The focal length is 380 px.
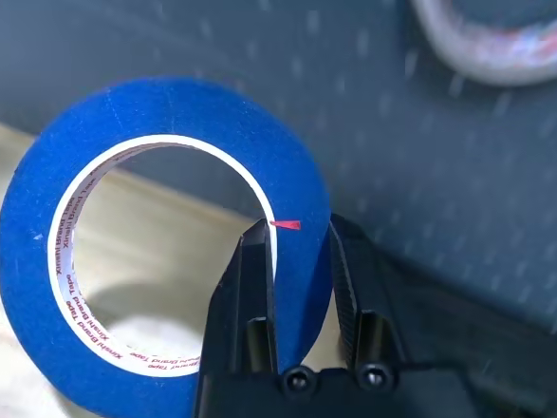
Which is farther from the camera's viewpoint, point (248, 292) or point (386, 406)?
point (248, 292)

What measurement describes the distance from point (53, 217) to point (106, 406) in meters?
0.07

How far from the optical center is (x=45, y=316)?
0.12m

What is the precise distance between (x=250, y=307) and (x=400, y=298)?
0.04 m

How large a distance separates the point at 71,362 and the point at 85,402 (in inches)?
0.55

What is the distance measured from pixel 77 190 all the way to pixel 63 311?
4.1 cm

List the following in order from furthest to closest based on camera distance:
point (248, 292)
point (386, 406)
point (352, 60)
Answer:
point (352, 60) > point (248, 292) > point (386, 406)

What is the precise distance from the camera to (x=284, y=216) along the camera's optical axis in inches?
4.93

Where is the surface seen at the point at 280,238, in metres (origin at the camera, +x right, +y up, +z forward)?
(0.001, -0.010, 0.125)

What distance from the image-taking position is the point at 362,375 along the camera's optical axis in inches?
2.65

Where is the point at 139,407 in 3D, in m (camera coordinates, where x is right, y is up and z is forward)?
(-0.046, -0.065, 0.123)

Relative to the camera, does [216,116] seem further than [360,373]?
Yes

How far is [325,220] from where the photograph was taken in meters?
0.13

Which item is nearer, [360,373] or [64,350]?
[360,373]

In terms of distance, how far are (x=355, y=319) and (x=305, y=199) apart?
0.05 meters

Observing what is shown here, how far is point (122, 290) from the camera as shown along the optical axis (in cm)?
25.8

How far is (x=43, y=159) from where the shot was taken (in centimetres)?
12.4

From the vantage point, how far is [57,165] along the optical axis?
12.4 centimetres

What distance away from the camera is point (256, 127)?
0.415ft

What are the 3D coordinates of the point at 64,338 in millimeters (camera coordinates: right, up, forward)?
(-71, -43, 123)

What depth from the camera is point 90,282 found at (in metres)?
0.25

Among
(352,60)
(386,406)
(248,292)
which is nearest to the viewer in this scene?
(386,406)

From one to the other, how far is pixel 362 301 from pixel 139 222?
0.24m
